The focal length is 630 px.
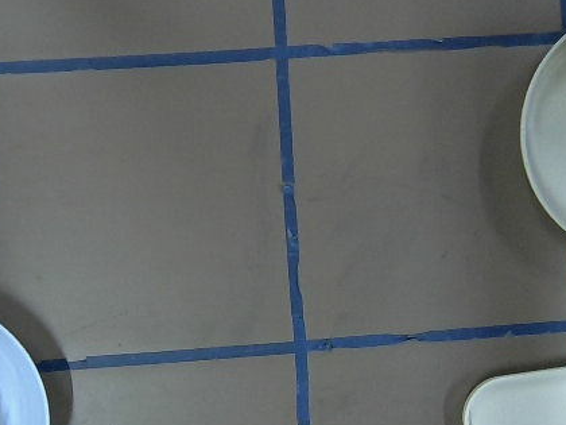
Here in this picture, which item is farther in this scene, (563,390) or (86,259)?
(563,390)

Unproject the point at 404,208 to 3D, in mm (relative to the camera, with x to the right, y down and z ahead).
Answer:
(100, -3, 524)

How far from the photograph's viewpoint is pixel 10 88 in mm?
487

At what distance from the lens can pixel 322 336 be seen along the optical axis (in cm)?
51.6

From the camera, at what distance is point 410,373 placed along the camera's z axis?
525 mm

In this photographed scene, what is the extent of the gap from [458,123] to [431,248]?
4.12 inches

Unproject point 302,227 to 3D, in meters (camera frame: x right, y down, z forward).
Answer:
(0.016, 0.012, 0.514)

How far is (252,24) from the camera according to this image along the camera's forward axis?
509 mm

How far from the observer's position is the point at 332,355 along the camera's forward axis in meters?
0.52

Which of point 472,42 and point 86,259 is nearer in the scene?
point 86,259

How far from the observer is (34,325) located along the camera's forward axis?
49.0 cm

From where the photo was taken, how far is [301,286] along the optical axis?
0.51m

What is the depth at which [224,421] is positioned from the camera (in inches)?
19.96

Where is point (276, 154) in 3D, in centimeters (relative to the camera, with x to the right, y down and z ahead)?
(-0.5, -4.7, 51.2)

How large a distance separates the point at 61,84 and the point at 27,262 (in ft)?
0.47

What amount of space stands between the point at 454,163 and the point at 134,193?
0.862 ft

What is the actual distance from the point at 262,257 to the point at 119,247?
0.12 metres

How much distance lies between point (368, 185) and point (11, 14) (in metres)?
0.31

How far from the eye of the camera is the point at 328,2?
0.52 m

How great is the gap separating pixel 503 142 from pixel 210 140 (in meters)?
0.24

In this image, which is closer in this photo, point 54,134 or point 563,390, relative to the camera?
point 54,134
